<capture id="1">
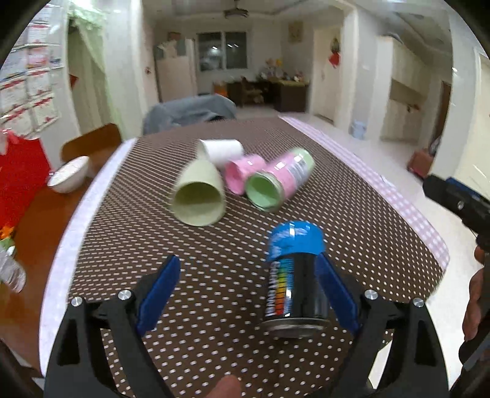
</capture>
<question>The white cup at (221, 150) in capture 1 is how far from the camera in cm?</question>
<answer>about 37.4cm</answer>
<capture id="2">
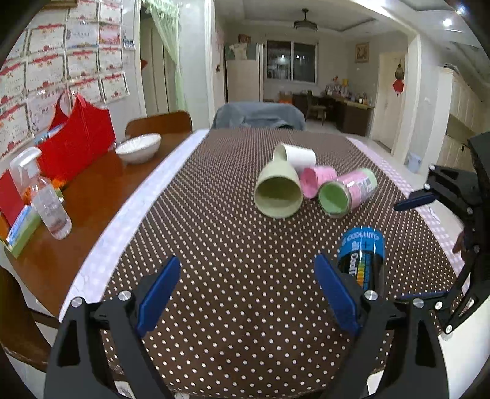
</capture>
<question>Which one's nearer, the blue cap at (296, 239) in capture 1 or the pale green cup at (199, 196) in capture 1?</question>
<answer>the blue cap</answer>
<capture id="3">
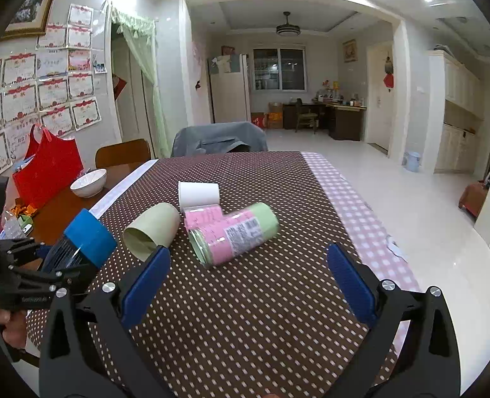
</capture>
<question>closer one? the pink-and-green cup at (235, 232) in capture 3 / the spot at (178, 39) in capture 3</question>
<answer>the pink-and-green cup at (235, 232) in capture 3</answer>
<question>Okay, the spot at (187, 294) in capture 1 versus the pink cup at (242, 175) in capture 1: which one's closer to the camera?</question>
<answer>the spot at (187, 294) in capture 1</answer>
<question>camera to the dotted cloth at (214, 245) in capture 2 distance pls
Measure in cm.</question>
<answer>about 27.5cm</answer>
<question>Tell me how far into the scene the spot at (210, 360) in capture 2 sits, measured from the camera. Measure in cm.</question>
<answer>about 14.1cm</answer>
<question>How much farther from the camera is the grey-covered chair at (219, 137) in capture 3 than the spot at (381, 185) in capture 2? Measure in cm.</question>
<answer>58.4cm</answer>
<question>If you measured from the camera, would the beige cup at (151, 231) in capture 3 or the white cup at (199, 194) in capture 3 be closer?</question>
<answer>the beige cup</answer>
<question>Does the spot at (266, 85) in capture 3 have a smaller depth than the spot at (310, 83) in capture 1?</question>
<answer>nope</answer>
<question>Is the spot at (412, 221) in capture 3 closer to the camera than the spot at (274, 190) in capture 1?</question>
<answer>nope</answer>
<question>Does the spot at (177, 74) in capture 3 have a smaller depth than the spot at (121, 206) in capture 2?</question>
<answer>nope</answer>
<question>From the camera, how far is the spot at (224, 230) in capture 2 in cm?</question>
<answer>about 29.7cm</answer>
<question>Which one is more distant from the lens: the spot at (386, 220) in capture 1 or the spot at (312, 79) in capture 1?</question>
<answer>the spot at (312, 79) in capture 1</answer>
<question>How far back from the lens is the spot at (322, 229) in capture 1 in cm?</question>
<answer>about 27.2cm</answer>
